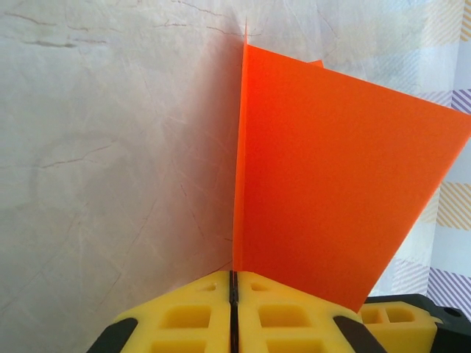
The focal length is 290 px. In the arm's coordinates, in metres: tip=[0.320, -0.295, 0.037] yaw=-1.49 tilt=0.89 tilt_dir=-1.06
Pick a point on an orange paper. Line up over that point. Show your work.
Orange paper: at (344, 157)
Going straight down, the gripper lands at: (194, 270)
Gap right in the picture ≈ 0.037 m
Gap up in the picture ≈ 0.040 m
Picture right, in the arm's axes = (cos(yaw), sin(yaw)) = (cos(-1.49), sin(-1.49)) = (0.081, -0.997)
Picture up, in the arm's axes = (-sin(yaw), cos(yaw)) = (0.997, 0.081)
Move = gap right × picture right + gap up × picture up = 0.037 × (0.081, -0.997) + 0.040 × (0.997, 0.081) = (0.043, -0.034) m
Target = tip + move = (0.320, -0.295) + (0.043, -0.034) = (0.363, -0.329) m
Distance to move = √(0.043² + (-0.034)²) = 0.055 m
Already lined up (within 0.02 m)? 0.055 ≥ 0.02, so no
